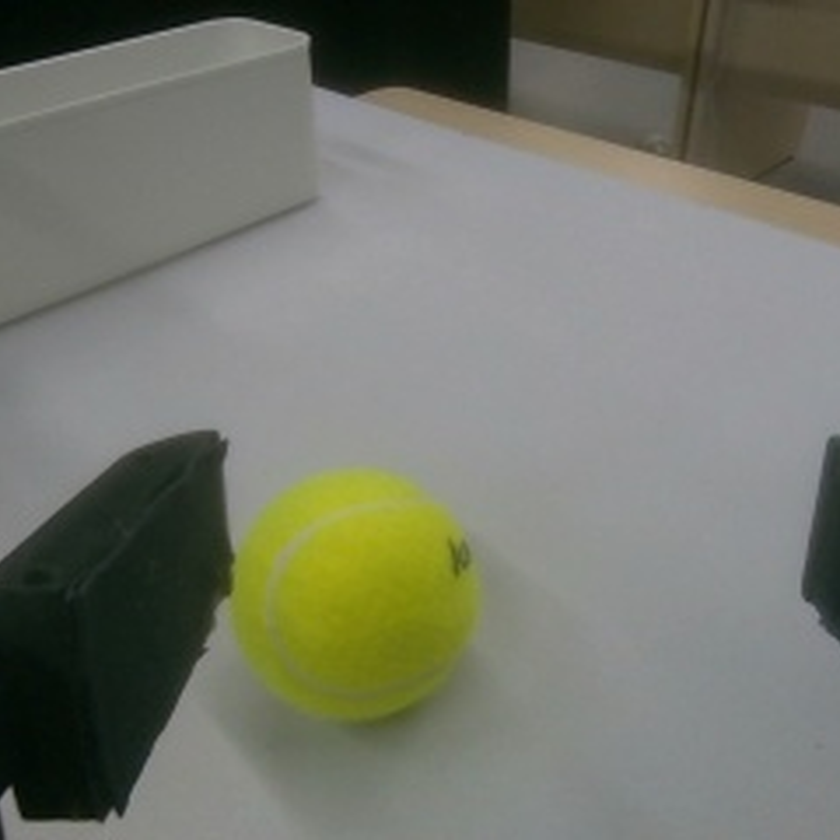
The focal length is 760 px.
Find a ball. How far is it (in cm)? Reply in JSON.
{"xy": [358, 593], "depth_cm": 18.0}
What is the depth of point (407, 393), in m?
0.33
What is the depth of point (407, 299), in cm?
39.3
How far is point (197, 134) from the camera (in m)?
0.41
